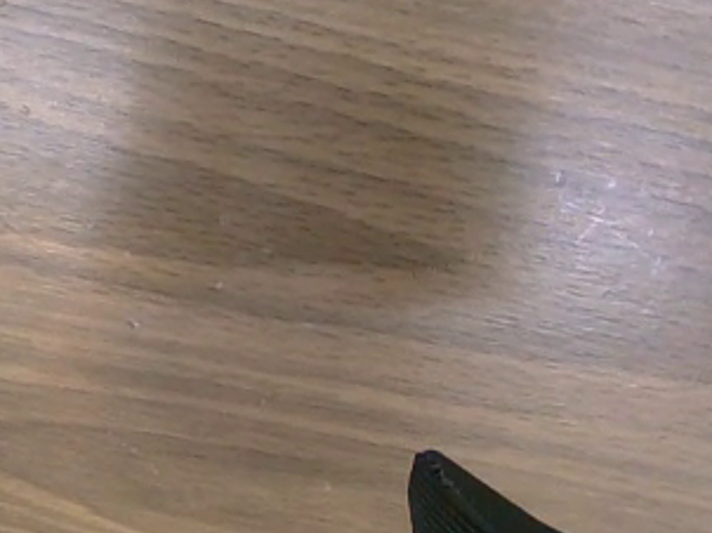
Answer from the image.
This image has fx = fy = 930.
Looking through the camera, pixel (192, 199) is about 167 millimetres away.
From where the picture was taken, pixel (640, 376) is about 182 millimetres away.
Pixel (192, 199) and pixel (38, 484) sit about 81 millimetres from each other.
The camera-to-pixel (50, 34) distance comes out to 154 millimetres.
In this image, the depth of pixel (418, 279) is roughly 173 millimetres.
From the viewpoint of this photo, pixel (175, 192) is 166 millimetres away.
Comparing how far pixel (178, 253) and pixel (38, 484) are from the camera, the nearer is pixel (178, 253).
